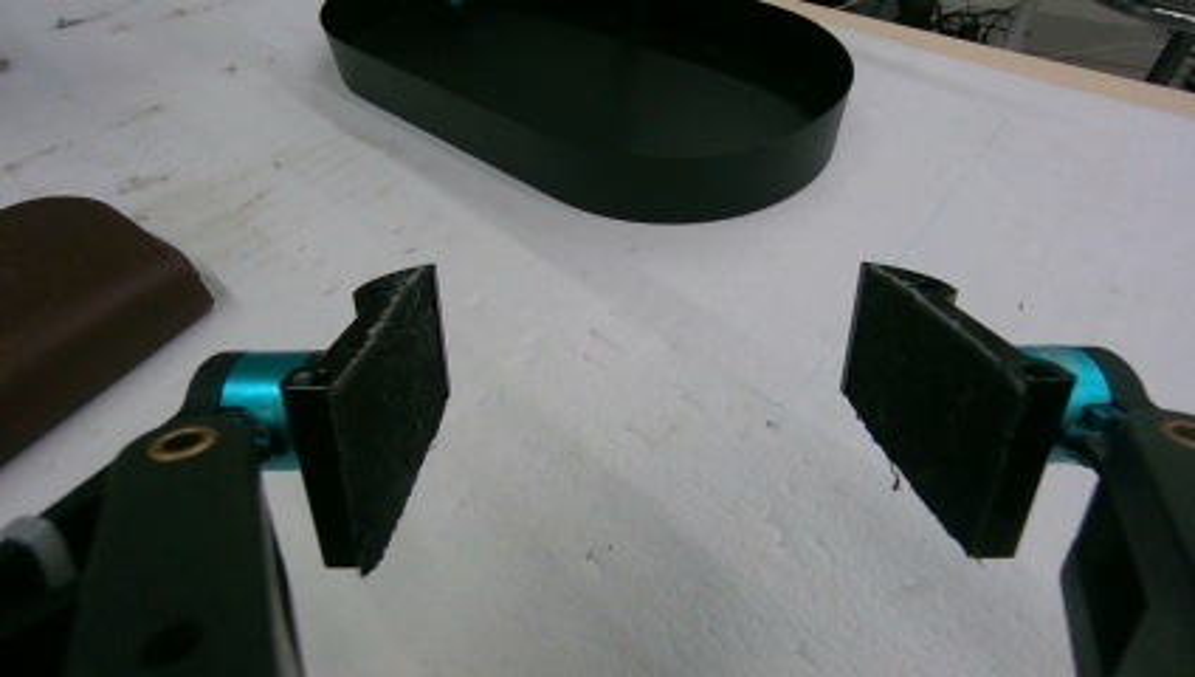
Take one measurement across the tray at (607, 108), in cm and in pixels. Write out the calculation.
Actual size ≈ 21.2 cm
Opposite edges: (387, 111), (844, 111)
Apparent size = 844 - 387 = 457 px
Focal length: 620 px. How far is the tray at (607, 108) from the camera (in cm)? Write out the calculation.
Distance = focal length · actual size / apparent size = 620 · 21.2 / 457 = 28.8 cm
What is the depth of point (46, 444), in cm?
18.4
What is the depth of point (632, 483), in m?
0.165
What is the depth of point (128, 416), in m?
0.190
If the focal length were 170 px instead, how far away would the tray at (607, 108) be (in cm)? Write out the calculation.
Distance = focal length · actual size / apparent size = 170 · 21.2 / 457 = 7.9 cm
